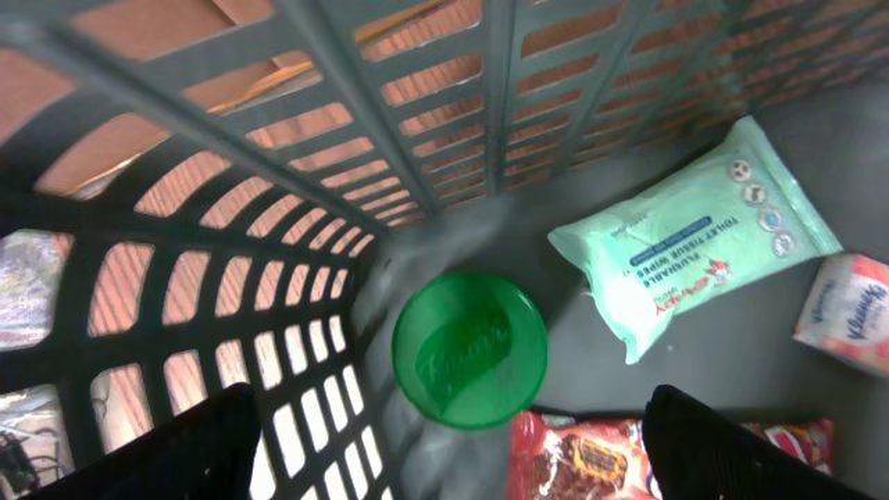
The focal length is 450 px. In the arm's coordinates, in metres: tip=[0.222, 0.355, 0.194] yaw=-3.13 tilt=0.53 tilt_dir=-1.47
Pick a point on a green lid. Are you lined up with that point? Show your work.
Green lid: pixel (470, 328)
Spot straight below the gripper: (456, 349)
Gap right in the image ≈ 0.005 m
Gap up in the image ≈ 0.009 m
Image right, in the arm's axes = (cos(yaw), sin(yaw)) = (cos(-3.13), sin(-3.13)) = (-1.000, -0.012)
Image up, in the arm's axes = (-sin(yaw), cos(yaw)) = (0.012, -1.000)
Move = gap right · image right + gap up · image up = 0.005 · (-1.000, -0.012) + 0.009 · (0.012, -1.000) = (-0.005, -0.009) m
Goal = tip + move = (0.222, 0.355) + (-0.005, -0.009) = (0.217, 0.346) m
Distance to move = √((-0.005)² + (-0.009)²) = 0.010 m
Lined up (within 0.02 m)? 0.010 < 0.02, so yes
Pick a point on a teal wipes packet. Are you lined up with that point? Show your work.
Teal wipes packet: pixel (724, 224)
Spot straight below the gripper: (456, 349)
Gap right in the image ≈ 0.139 m
Gap up in the image ≈ 0.059 m
Image right, in the arm's axes = (cos(yaw), sin(yaw)) = (cos(-3.13), sin(-3.13)) = (-1.000, -0.012)
Image up, in the arm's axes = (-sin(yaw), cos(yaw)) = (0.012, -1.000)
Move = gap right · image right + gap up · image up = 0.139 · (-1.000, -0.012) + 0.059 · (0.012, -1.000) = (-0.138, -0.061) m
Goal = tip + move = (0.222, 0.355) + (-0.138, -0.061) = (0.084, 0.294) m
Distance to move = √((-0.138)² + (-0.061)²) = 0.151 m
Lined up (within 0.02 m)? 0.151 ≥ 0.02, so no
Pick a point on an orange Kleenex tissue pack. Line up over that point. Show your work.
Orange Kleenex tissue pack: pixel (843, 320)
Spot straight below the gripper: (456, 349)
Gap right in the image ≈ 0.202 m
Gap up in the image ≈ 0.010 m
Image right, in the arm's axes = (cos(yaw), sin(yaw)) = (cos(-3.13), sin(-3.13)) = (-1.000, -0.012)
Image up, in the arm's axes = (-sin(yaw), cos(yaw)) = (0.012, -1.000)
Move = gap right · image right + gap up · image up = 0.202 · (-1.000, -0.012) + 0.010 · (0.012, -1.000) = (-0.202, -0.012) m
Goal = tip + move = (0.222, 0.355) + (-0.202, -0.012) = (0.020, 0.343) m
Distance to move = √((-0.202)² + (-0.012)²) = 0.202 m
Lined up to begin with (within 0.02 m)? 0.202 ≥ 0.02, so no
